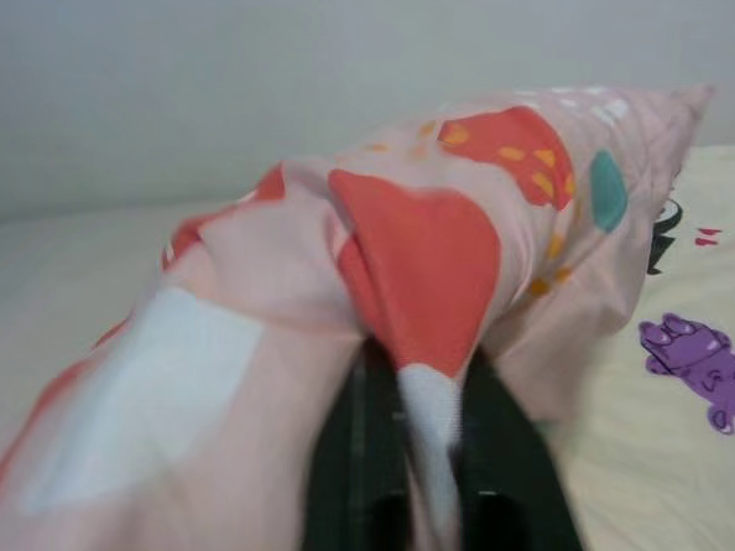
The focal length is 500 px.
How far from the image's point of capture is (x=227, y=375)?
0.09 meters

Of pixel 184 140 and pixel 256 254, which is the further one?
pixel 184 140

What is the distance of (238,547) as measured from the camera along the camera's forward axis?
7.3 centimetres

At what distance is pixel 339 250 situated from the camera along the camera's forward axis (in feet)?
0.36

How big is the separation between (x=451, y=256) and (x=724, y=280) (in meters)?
0.52

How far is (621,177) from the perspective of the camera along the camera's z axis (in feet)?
0.65

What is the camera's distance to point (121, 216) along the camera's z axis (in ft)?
3.12

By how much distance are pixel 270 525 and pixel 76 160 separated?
100.6 centimetres

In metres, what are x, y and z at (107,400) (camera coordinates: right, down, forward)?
(-0.043, 0.021, 0.083)

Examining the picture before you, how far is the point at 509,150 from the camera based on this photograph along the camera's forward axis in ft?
0.52

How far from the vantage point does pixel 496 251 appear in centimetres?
10.9

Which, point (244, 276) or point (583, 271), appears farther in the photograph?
point (583, 271)

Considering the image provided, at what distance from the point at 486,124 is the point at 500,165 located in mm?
32

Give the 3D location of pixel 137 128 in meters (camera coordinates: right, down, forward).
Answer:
(-0.400, -0.257, 0.866)

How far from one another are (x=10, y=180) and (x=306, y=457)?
1109 millimetres

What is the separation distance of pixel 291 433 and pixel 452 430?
0.03m

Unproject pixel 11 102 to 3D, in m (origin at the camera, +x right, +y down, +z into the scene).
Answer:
(-0.624, -0.304, 0.873)

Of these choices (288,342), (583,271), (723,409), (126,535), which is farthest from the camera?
(723,409)

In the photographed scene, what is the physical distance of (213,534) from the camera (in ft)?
0.24

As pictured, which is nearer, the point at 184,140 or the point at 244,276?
the point at 244,276

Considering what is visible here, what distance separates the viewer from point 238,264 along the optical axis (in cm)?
11.2

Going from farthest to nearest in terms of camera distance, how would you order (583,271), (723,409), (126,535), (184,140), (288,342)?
(184,140)
(723,409)
(583,271)
(288,342)
(126,535)
